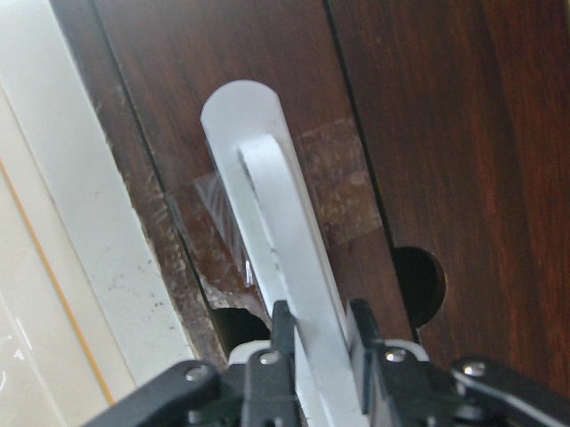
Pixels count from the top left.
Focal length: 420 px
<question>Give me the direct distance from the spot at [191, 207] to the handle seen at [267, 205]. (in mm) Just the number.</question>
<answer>37</answer>
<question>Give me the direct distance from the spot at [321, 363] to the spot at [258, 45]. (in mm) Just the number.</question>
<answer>116</answer>
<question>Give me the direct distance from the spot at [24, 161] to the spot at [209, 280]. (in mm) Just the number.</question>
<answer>81</answer>
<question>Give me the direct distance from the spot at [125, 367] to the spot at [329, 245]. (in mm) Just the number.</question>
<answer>99</answer>
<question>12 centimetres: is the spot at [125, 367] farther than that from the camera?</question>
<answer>Yes.</answer>
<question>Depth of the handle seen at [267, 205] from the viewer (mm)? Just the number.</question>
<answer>137</answer>
